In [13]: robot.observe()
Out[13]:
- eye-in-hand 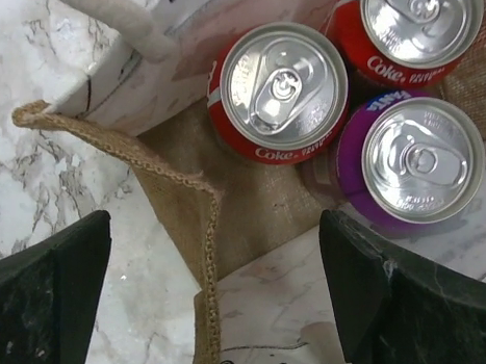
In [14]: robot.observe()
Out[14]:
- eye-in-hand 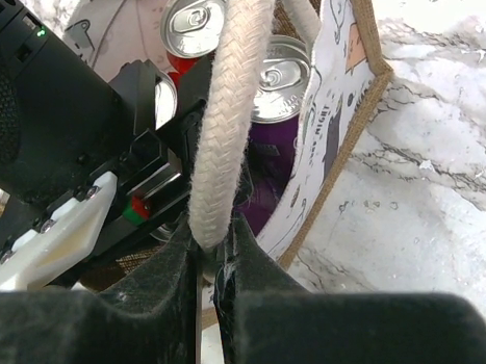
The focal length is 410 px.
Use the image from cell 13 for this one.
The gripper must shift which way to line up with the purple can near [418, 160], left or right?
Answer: right
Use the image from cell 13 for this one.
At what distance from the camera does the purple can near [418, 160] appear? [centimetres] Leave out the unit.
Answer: 17.5
